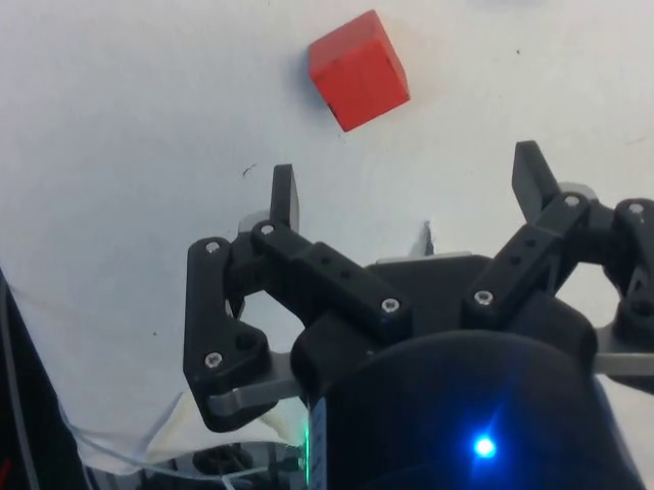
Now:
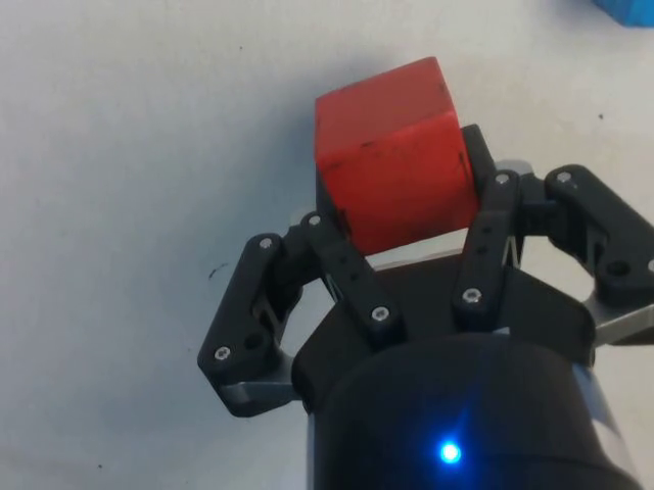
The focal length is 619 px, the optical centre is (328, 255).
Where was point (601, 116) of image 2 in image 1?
[518, 52]
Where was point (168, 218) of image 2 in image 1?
[214, 129]
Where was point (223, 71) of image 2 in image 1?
[256, 19]
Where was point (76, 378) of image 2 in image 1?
[141, 257]
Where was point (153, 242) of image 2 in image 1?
[203, 147]
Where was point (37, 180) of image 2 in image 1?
[124, 99]
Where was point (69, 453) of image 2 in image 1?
[133, 321]
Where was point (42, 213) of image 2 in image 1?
[126, 125]
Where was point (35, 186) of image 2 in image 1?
[122, 103]
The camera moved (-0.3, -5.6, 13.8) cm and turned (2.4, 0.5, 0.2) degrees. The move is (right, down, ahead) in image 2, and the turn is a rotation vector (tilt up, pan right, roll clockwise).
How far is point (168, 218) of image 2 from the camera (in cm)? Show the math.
In image 1: (214, 129)
Lens distortion: small
Corrected for the turn = (214, 129) rotated by (-2.4, -0.5, -0.2) degrees = (209, 156)
Disparity in y = 156 - 218 = -62 px
Pixels from centre = 156 - 255 = -99 px
Depth = (focal length * move down - pixels from centre * move ahead) / disparity = (619 * (-5.6) - (-99) * 13.8) / (-62) = (-3466.4 - (-1366.2)) / (-62) = -2100.2 / (-62) = 33.9 cm
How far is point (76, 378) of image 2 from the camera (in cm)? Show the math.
In image 1: (141, 257)
Lens distortion: small
Corrected for the turn = (141, 257) rotated by (-2.4, -0.5, -0.2) degrees = (135, 284)
Disparity in y = 284 - 378 = -94 px
Pixels from centre = 284 - 255 = 29 px
Depth = (focal length * move down - pixels from centre * move ahead) / disparity = (619 * (-5.6) - 29 * 13.8) / (-94) = (-3466.4 - 400.2) / (-94) = -3866.6 / (-94) = 41.1 cm
